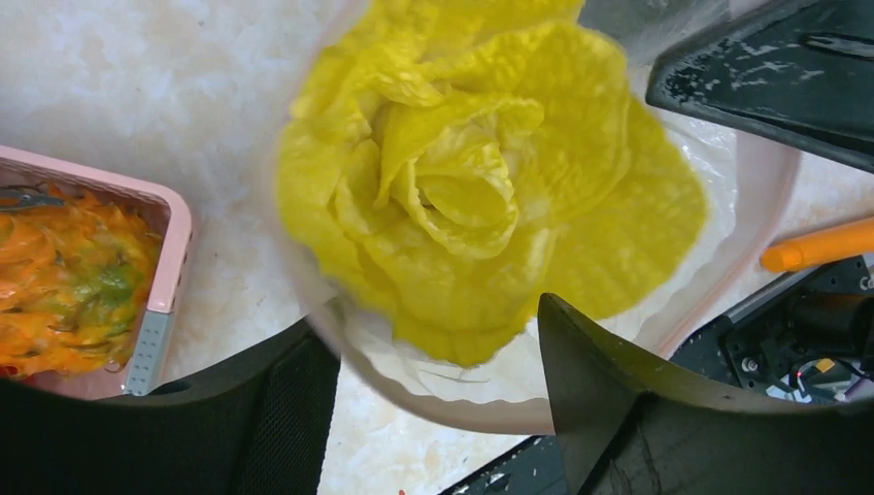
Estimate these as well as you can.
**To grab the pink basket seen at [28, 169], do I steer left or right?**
left

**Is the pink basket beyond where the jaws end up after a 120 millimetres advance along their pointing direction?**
nope

